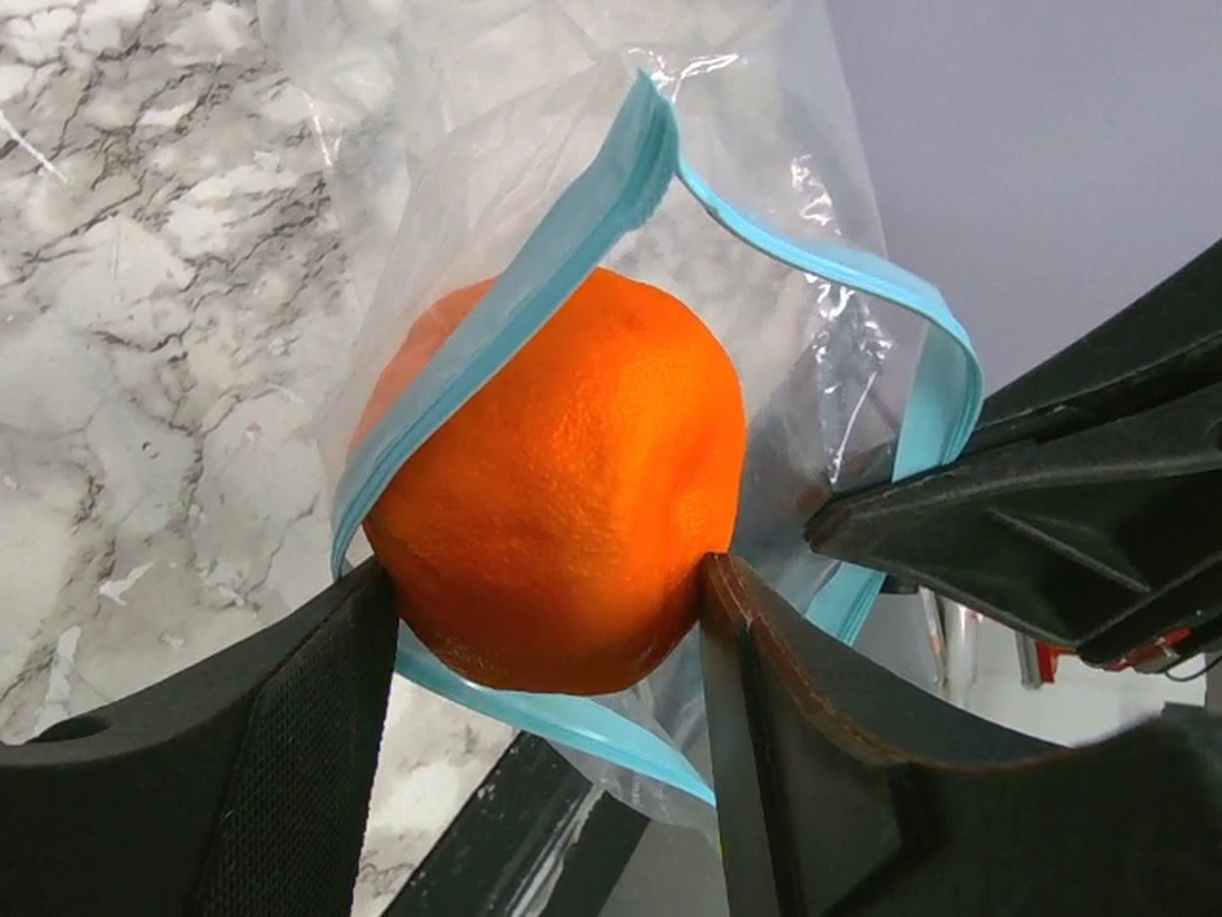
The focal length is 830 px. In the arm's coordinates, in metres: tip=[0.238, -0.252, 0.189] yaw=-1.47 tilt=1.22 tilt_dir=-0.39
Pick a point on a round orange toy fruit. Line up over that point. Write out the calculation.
Round orange toy fruit: pixel (545, 524)
Spot straight below the gripper: (112, 563)
Offset right in the image ≈ -0.027 m (as if seen from straight overhead; perspective puts the point's pixel right of the landing spot)
Offset up in the image ≈ 0.007 m
Image right, in the arm's axes = (cos(yaw), sin(yaw)) = (cos(-1.47), sin(-1.47)) = (0.101, -0.995)
Image up, in the arm's axes = (-sin(yaw), cos(yaw)) = (0.995, 0.101)
Move = offset right × image right + offset up × image up = -0.027 × (0.101, -0.995) + 0.007 × (0.995, 0.101) = (0.004, 0.028) m
Target = tip + move = (0.238, -0.252) + (0.004, 0.028) = (0.242, -0.224) m
Length of the move = √(0.004² + 0.028²) = 0.028 m
Lined up before moving (within 0.02 m)? 0.028 ≥ 0.02, so no
